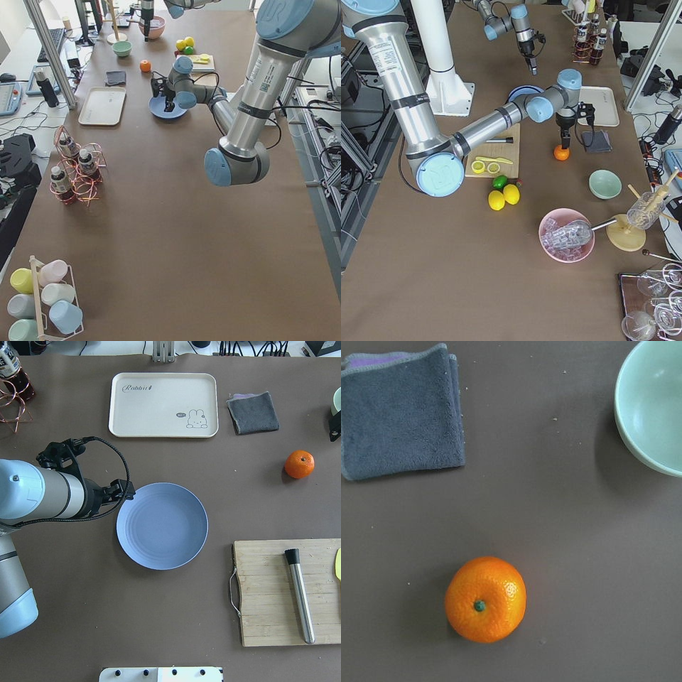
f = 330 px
Between the spot at pixel (364, 542) and the orange @ (486, 599), what's closest to the camera?
Options: the orange @ (486, 599) | the spot at pixel (364, 542)
the orange @ (486, 599)

What's the depth to the spot at pixel (398, 375)?
Options: 157.4 cm | 34.2 cm | 73.3 cm | 337.8 cm
34.2 cm

what is distance of the spot at pixel (390, 461) to the camera
Options: 332.7 cm | 153.8 cm | 32.8 cm | 71.1 cm
32.8 cm

Give an estimate of the distance between the spot at pixel (343, 416) and the spot at pixel (398, 375).
Options: 22.0 cm | 7.0 cm | 4.0 cm | 12.4 cm
7.0 cm

How far does the spot at pixel (483, 512) lie from the point of view of this shot?
Options: 33.1 cm | 55.0 cm
33.1 cm

how far away is the spot at pixel (450, 397) from the camera in this shot
Options: 60.9 cm | 17.8 cm | 32.9 cm
32.9 cm

